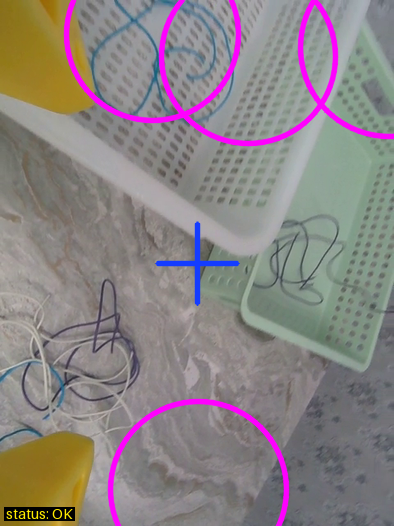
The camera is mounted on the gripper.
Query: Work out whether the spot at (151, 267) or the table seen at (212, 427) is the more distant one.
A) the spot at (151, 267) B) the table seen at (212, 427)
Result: B)
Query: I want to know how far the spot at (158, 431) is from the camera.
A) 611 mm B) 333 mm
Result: B)
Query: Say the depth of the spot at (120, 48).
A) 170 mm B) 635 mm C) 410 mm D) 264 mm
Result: D)
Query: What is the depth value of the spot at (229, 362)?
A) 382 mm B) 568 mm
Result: A)
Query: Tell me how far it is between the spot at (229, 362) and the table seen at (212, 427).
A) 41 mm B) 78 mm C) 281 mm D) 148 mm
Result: B)
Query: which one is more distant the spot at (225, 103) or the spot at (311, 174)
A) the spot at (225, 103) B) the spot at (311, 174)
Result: B)
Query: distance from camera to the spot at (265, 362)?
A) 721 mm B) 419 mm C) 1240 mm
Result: B)
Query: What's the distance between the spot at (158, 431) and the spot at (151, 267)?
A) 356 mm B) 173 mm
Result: B)
